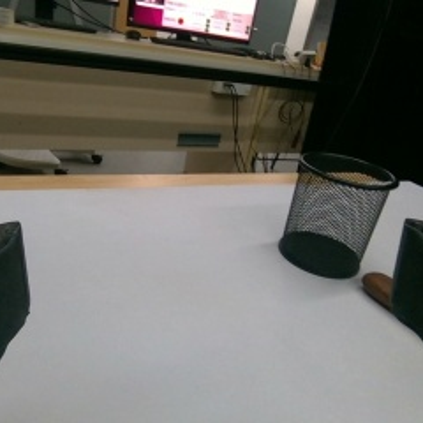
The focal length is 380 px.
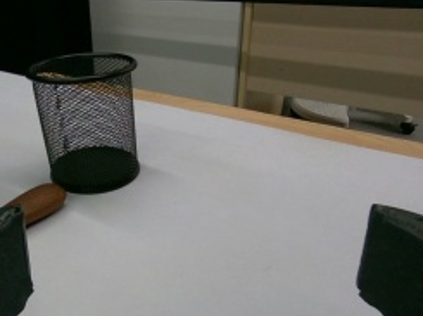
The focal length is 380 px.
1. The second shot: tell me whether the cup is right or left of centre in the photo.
left
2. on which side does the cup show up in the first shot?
right
